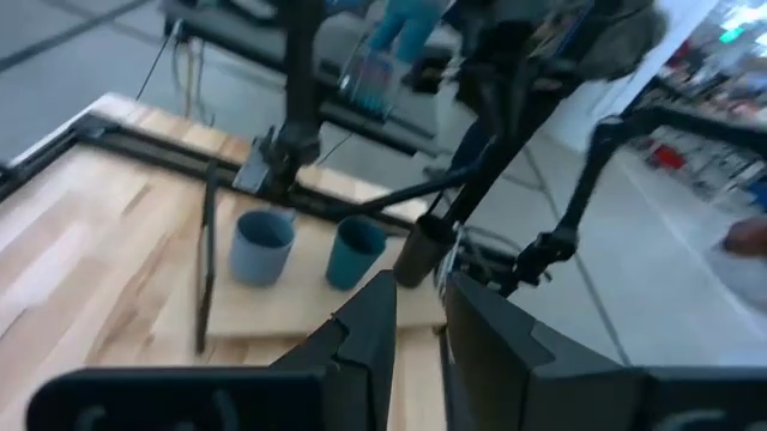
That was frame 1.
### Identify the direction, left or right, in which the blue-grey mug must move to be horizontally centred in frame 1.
right

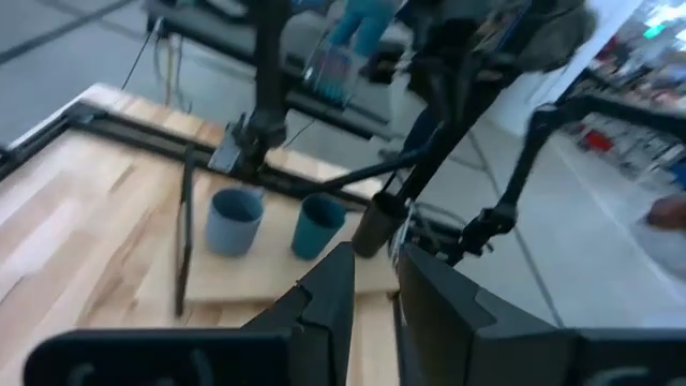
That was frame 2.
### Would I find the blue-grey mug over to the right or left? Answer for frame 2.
left

